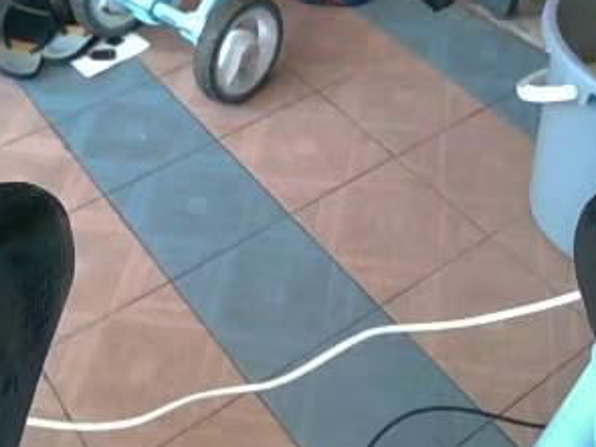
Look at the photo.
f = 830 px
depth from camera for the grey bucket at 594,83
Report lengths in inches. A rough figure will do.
It's 33 inches away.
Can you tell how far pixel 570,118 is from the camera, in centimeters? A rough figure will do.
93 centimeters from the camera.
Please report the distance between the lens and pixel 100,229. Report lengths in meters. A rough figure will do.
Close to 1.11 meters.
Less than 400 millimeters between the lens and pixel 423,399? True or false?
false
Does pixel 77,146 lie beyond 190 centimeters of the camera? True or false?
false
